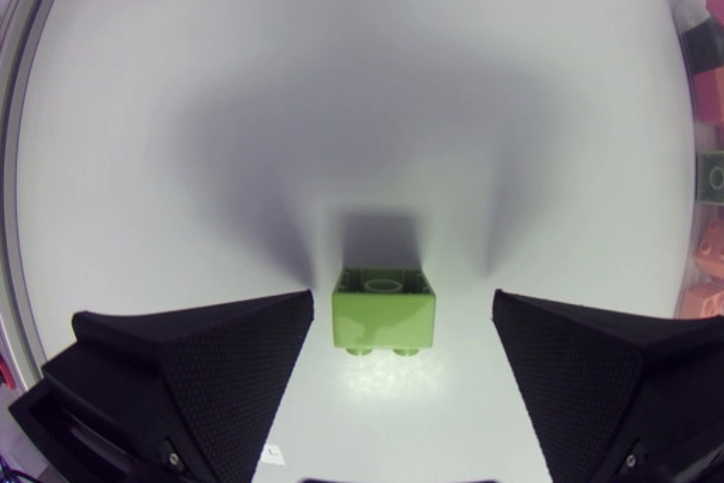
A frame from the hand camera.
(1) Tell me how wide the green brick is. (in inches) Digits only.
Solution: 1.2
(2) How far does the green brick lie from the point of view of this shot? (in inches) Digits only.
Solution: 3.6
